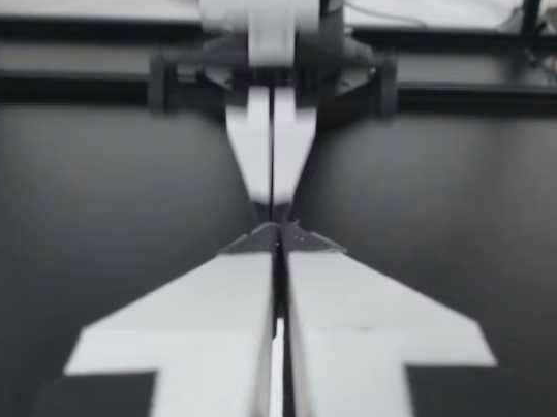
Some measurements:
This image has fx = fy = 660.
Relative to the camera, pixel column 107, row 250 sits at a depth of 517 mm.
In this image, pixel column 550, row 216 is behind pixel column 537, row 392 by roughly 144 mm.
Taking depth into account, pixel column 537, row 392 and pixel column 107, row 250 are 325 mm apart.
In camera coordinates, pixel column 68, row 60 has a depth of 790 mm.
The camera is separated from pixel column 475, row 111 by 694 mm.
